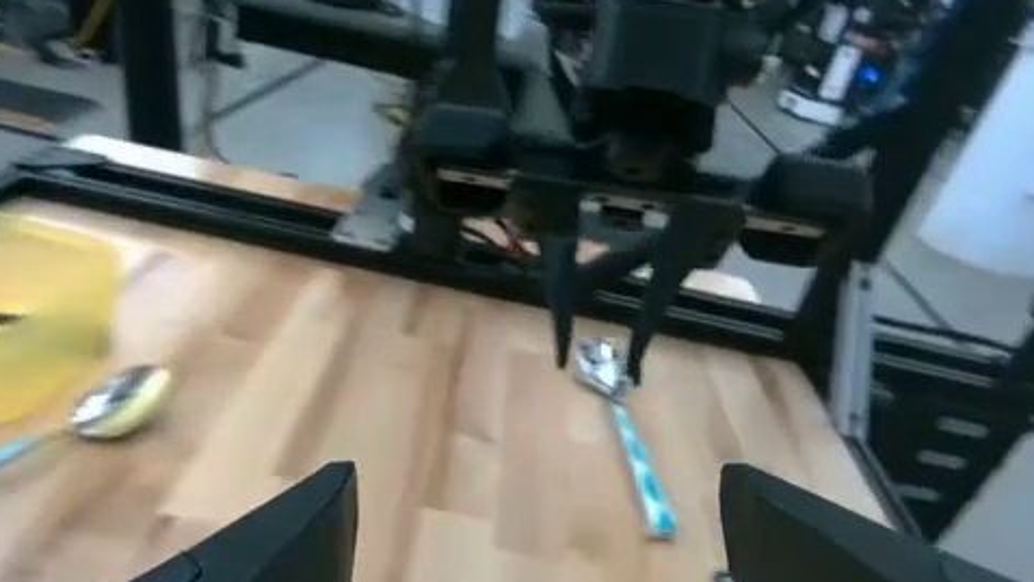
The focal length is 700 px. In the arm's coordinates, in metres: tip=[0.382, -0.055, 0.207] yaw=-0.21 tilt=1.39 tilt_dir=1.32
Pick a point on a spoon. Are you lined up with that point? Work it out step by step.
Spoon: pixel (117, 407)
Spot straight below the gripper: below the image
Gap right in the image ≈ -0.178 m
Gap up in the image ≈ 0.245 m
Image right, in the arm's axes = (cos(yaw), sin(yaw)) = (cos(-0.21), sin(-0.21)) = (0.978, -0.208)
Image up, in the arm's axes = (-sin(yaw), cos(yaw)) = (0.208, 0.978)
Move = gap right × image right + gap up × image up = -0.178 × (0.978, -0.208) + 0.245 × (0.208, 0.978) = (-0.123, 0.277) m
New position = tip + move = (0.382, -0.055) + (-0.123, 0.277) = (0.259, 0.222) m
Length of the move = √((-0.123)² + 0.277²) = 0.303 m
Lined up (within 0.02 m)? 0.303 ≥ 0.02, so no
